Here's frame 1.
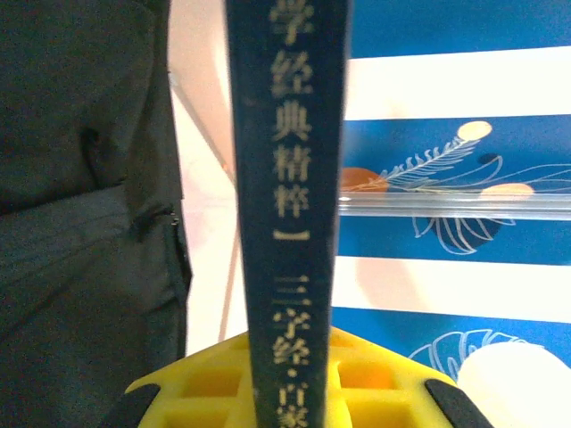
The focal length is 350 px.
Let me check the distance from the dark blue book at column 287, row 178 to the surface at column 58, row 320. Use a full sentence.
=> The straight-line distance between the dark blue book at column 287, row 178 and the surface at column 58, row 320 is 26.8 centimeters.
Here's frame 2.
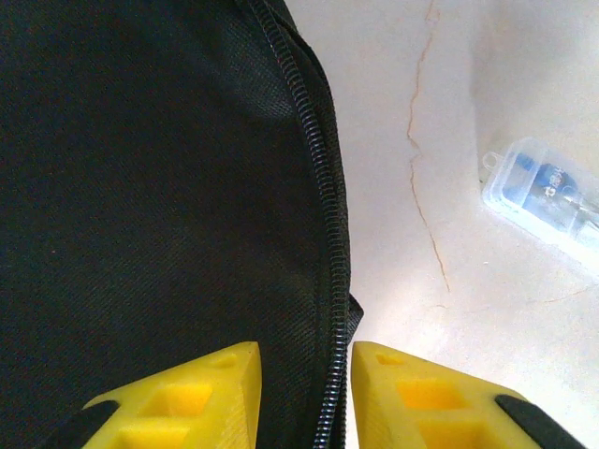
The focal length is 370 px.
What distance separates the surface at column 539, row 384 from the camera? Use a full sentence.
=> The image puts the surface at column 539, row 384 at a depth of 20.3 centimeters.
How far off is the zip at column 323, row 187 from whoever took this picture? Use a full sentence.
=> Seen from the camera, the zip at column 323, row 187 lies at a depth of 11.2 centimeters.
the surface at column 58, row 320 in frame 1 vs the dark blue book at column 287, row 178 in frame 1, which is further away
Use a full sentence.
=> Of the pair the surface at column 58, row 320 in frame 1 and the dark blue book at column 287, row 178 in frame 1, the one farther out is the surface at column 58, row 320 in frame 1.
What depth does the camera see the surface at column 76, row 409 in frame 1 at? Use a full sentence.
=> From the lens, the surface at column 76, row 409 in frame 1 is about 24.5 centimeters away.
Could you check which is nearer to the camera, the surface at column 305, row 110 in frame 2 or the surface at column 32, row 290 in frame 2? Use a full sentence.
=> Depth-wise, of the surface at column 305, row 110 in frame 2 and the surface at column 32, row 290 in frame 2, the nearer is the surface at column 305, row 110 in frame 2.
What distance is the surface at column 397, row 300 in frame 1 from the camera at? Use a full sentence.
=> Seen from the camera, the surface at column 397, row 300 in frame 1 lies at a depth of 72.8 centimeters.
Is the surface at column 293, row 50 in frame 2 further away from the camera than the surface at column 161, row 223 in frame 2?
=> No
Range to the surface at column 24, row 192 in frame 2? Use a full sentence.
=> Relative to the camera, the surface at column 24, row 192 in frame 2 sits at a depth of 15.6 centimeters.
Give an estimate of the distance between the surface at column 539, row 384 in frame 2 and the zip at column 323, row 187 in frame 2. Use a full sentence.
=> Going straight from the surface at column 539, row 384 in frame 2 to the zip at column 323, row 187 in frame 2 covers 18.5 centimeters.
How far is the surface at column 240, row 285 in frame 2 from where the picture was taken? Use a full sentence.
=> The range from the camera to the surface at column 240, row 285 in frame 2 is 14.3 centimeters.
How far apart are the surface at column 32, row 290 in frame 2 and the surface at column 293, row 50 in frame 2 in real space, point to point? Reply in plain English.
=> Straight-line distance, the surface at column 32, row 290 in frame 2 to the surface at column 293, row 50 in frame 2: 14.0 centimeters.
